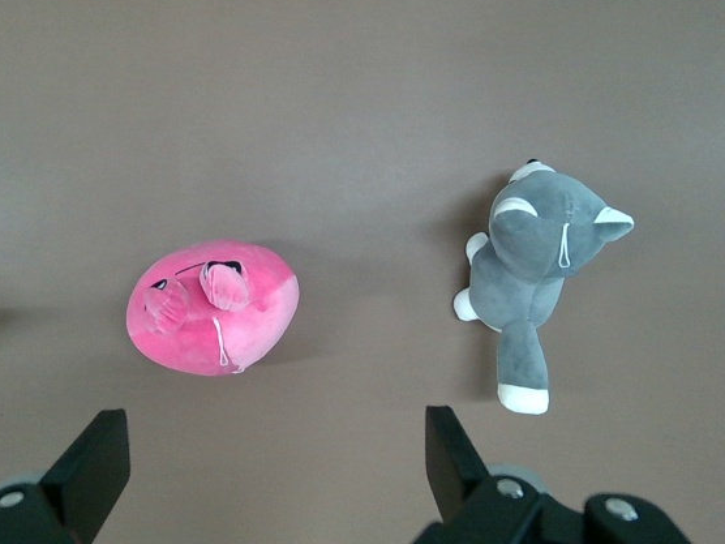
Relative to the end effector, the pink toy at (213, 305) falls on the left.
The forward offset of the pink toy at (213, 305) from the gripper's fingertips along the approach axis is 12.4 inches.
